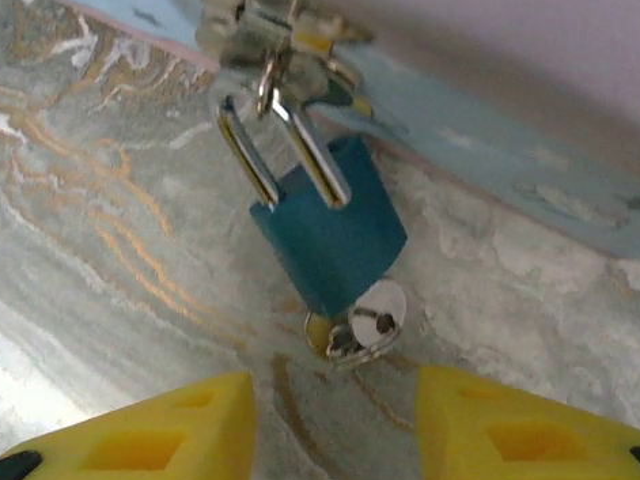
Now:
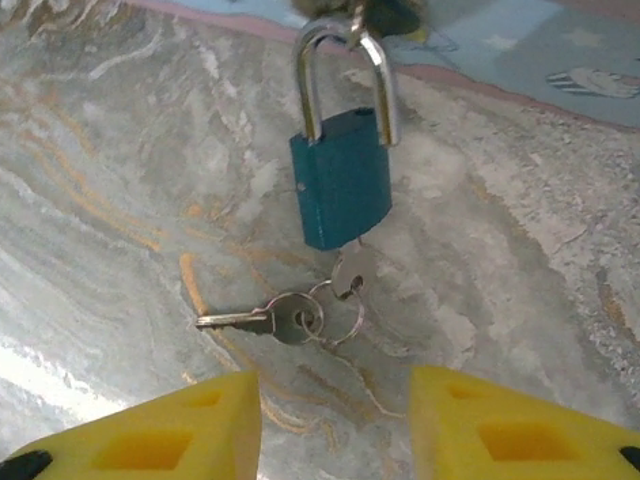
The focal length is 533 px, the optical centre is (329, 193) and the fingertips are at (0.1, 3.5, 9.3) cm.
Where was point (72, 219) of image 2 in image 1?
[147, 313]
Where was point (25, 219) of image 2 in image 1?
[91, 312]
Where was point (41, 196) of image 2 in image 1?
[111, 285]
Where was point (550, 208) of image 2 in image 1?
out of view
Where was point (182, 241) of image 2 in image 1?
[275, 340]
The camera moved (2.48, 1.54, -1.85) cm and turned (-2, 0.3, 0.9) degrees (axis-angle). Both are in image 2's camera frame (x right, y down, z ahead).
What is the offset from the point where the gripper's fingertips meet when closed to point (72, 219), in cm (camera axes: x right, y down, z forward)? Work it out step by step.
Match in image 1: (147, 313)
Lens distortion: small
Corrected for the turn = (147, 313) rotated by (2, -0.3, -0.9) degrees = (147, 297)
Parallax in y = 297 - 219 = 78 px
Pixels from centre = 297 - 193 = 104 px
Depth = (focal length × move down - pixels from centre × move ahead) / parallax = (533 × 1.54 - 104 × (-1.85)) / 78 = (820.82 - (-192.4)) / 78 = 1013.22 / 78 = 13.0 cm
Right of the camera = (x - centre x) × depth / focal length = (72 - 329) × 13.0 / 533 = -6.3 cm
Down from the camera = (y - centre y) × depth / focal length = (219 - 193) × 13.0 / 533 = 0.6 cm
Offset = (right, down, depth) - fingertips = (-6.3, 0.6, 13.0) - (0.1, 3.5, 9.3) = (-6.4, -2.9, 3.7) cm
Would the fingertips close on that exact spot? no
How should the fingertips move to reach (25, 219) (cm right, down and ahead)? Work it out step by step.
Match in image 1: (91, 312)
Lens distortion: small
Corrected for the turn = (91, 312) rotated by (2, -0.3, -0.9) degrees = (91, 297)
Parallax in y = 297 - 219 = 78 px
Pixels from centre = 297 - 193 = 104 px
Depth = (focal length × move down - pixels from centre × move ahead) / parallax = (533 × 1.54 - 104 × (-1.85)) / 78 = (820.82 - (-192.4)) / 78 = 1013.22 / 78 = 13.0 cm
Right of the camera = (x - centre x) × depth / focal length = (25 - 329) × 13.0 / 533 = -7.4 cm
Down from the camera = (y - centre y) × depth / focal length = (219 - 193) × 13.0 / 533 = 0.6 cm
Offset = (right, down, depth) - fingertips = (-7.4, 0.6, 13.0) - (0.1, 3.5, 9.3) = (-7.5, -2.9, 3.7) cm
Would the fingertips close on that exact spot? no
